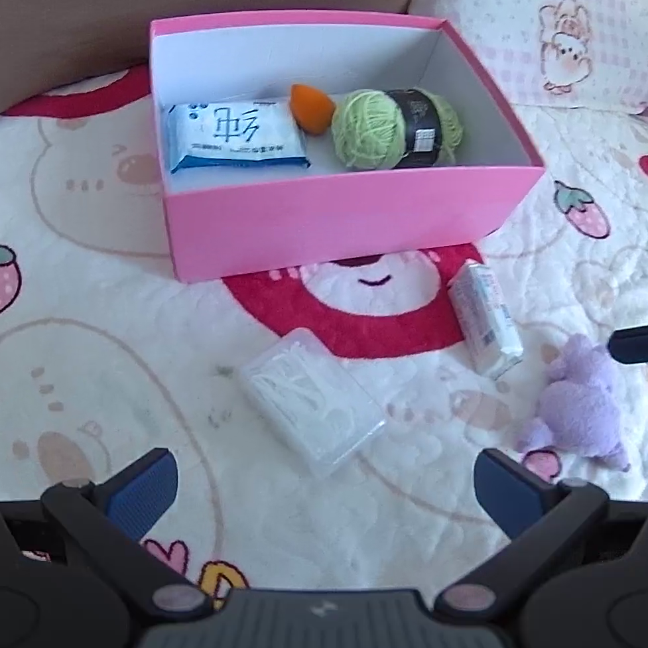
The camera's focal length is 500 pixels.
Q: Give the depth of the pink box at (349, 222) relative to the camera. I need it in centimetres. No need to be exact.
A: 35 centimetres
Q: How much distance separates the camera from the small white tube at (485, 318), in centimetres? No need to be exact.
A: 36 centimetres
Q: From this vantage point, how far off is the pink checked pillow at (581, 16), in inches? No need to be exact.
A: 19 inches
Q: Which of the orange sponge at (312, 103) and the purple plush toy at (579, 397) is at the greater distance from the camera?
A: the orange sponge
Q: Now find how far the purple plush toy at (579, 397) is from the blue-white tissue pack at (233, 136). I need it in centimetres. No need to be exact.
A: 36 centimetres
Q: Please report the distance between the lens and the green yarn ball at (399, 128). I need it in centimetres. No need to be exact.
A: 38 centimetres
